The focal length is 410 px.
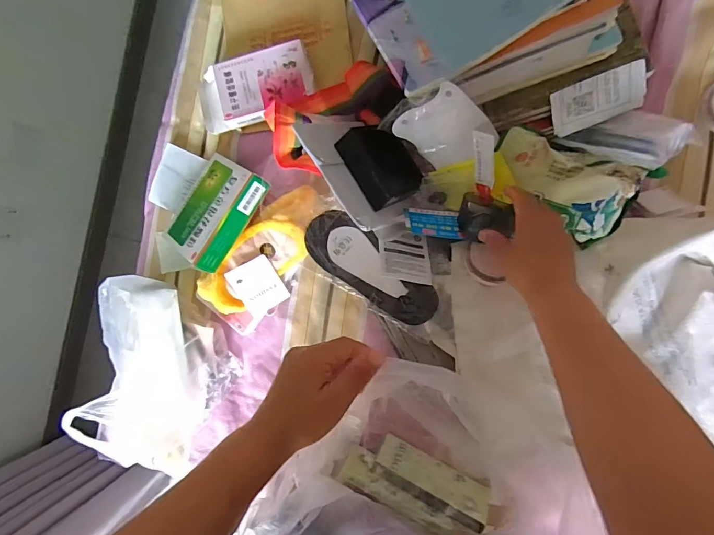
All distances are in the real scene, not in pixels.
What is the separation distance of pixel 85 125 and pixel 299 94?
2.964 ft

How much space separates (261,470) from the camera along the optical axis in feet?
1.015

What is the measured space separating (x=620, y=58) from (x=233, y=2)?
0.540 m

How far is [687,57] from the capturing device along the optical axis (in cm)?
52.7

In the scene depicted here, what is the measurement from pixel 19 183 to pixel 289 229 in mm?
851

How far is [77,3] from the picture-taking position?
105.3cm

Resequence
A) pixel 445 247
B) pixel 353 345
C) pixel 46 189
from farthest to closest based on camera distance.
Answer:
pixel 46 189 > pixel 445 247 > pixel 353 345

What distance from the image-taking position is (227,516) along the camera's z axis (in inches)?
11.58

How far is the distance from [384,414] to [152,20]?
4.509ft

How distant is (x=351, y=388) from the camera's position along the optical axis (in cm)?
33.1

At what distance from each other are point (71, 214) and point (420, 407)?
1154mm

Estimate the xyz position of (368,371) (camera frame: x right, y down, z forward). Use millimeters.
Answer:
(9, 85, 333)

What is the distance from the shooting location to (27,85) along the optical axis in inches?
38.10

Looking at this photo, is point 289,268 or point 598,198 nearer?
point 598,198

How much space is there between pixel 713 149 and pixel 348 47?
0.508 metres

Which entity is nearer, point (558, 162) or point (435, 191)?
point (558, 162)

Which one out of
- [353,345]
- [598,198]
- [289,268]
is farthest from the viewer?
[289,268]

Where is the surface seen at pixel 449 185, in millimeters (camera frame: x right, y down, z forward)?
(121, -108, 540)

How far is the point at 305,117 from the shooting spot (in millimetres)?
520

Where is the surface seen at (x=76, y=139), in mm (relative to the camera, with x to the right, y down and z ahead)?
(-783, -356, 1124)

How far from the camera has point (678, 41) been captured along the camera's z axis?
0.527 metres

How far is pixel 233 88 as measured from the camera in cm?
59.3
